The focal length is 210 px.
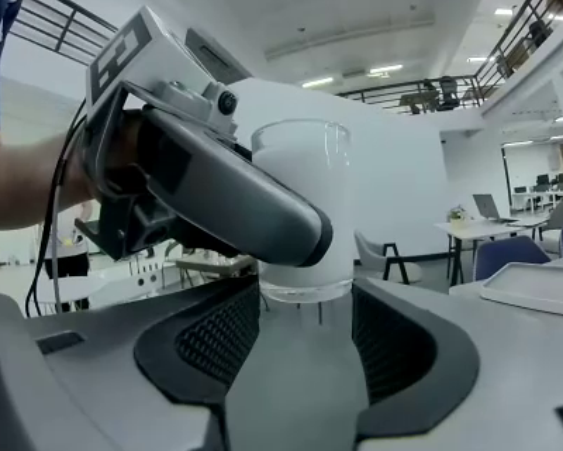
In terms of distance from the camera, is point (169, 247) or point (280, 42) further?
point (280, 42)

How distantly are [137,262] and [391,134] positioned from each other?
4104 millimetres

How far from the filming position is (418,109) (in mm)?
3813

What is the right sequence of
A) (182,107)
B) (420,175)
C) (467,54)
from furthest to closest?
(467,54)
(420,175)
(182,107)

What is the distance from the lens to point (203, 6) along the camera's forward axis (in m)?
3.100

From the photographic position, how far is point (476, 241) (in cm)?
119.9

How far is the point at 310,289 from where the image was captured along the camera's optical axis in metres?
0.106

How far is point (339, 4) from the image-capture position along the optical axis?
3.368 m

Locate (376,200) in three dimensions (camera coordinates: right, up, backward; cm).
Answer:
(140.0, 32.6, -294.3)

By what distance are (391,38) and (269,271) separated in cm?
753.1

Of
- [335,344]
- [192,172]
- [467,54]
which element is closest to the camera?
[192,172]

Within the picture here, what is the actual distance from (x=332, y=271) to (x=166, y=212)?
0.106 meters

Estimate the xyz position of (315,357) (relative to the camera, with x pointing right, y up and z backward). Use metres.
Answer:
(0.242, -1.025, -1.571)

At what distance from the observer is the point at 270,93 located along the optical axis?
326.3 cm

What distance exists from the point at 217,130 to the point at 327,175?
9.7cm

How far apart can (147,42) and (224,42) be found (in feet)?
20.381

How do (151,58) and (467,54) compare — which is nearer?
(151,58)

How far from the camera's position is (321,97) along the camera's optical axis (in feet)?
9.703

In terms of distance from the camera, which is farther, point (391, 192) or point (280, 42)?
point (280, 42)

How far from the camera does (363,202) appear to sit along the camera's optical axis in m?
2.986

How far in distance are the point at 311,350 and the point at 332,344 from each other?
17.4cm

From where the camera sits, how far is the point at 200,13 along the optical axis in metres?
3.165

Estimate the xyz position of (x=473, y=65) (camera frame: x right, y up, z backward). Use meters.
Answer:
(5.904, 4.564, -3.727)
